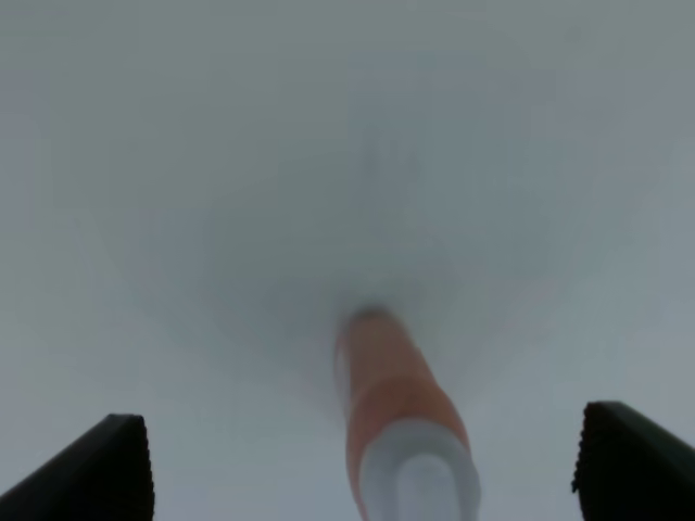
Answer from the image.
Which is more close to camera, the surface at (335, 256) or the pink bottle seen at (396, 418)?
the pink bottle seen at (396, 418)
How far back from the lens is the surface at (91, 197)?
23.5 cm
Estimate the camera's range to the surface at (244, 303).
24.3 cm
Estimate how far the surface at (274, 137) lies from the pink bottle seen at (396, 418) in the physical scene.
12.2 cm
Give me the depth of the surface at (515, 443).
25.9 cm
Checking: how far is the surface at (274, 137) from my camera right now?
23.7 cm
